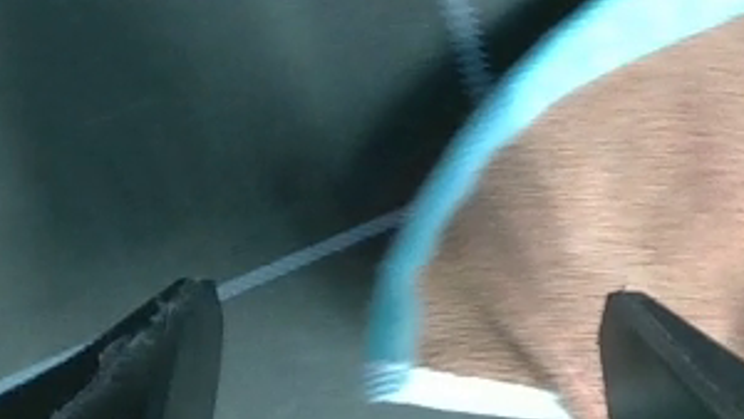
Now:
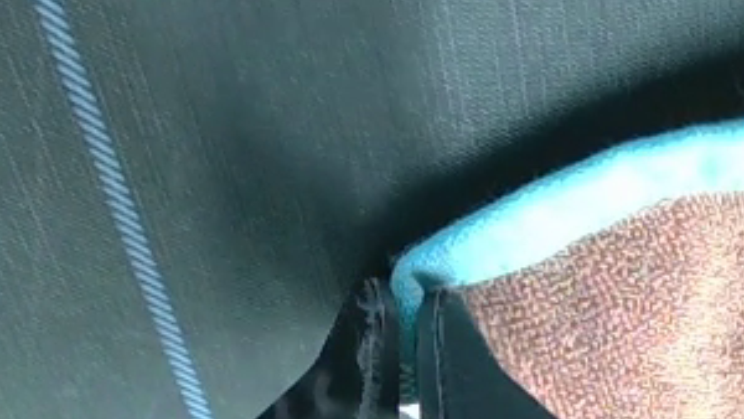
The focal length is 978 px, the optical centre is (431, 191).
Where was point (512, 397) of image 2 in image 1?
on the gripper
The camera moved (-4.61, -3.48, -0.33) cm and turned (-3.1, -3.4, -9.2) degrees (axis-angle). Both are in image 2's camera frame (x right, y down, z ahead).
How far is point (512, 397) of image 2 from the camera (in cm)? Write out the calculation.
Match in image 1: it moves with the camera, so can't triangulate
Estimated depth: about 9.8 cm
